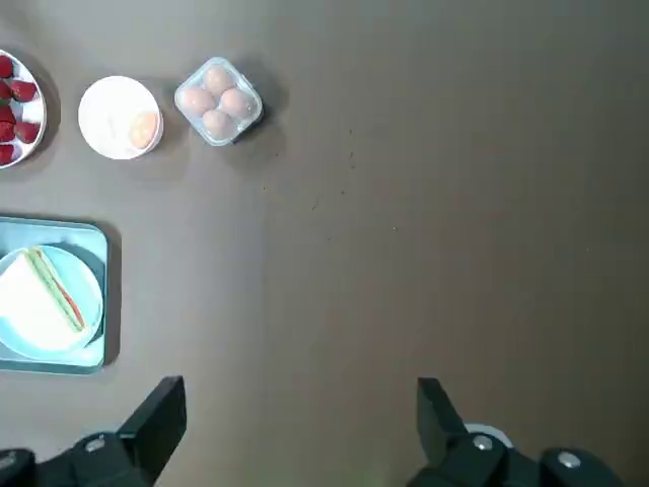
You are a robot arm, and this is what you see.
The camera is 629 mm above the table.
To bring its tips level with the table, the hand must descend 480 mm.
